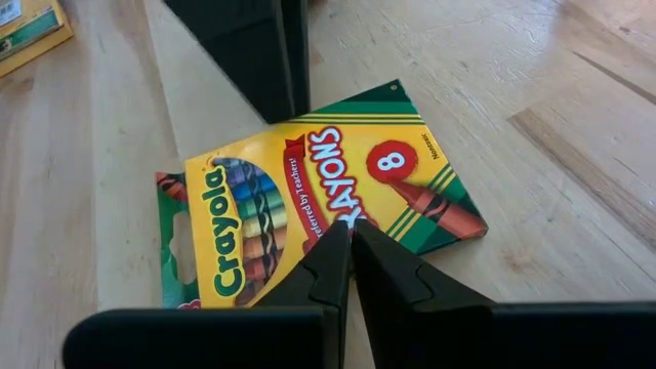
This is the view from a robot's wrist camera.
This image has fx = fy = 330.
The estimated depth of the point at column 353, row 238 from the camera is 10 cm.
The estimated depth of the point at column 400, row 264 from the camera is 7 cm.
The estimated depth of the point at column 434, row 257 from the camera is 10 cm.
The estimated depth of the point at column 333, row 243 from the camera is 9 cm.
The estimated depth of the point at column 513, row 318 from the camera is 3 cm.
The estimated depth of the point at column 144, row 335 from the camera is 3 cm.
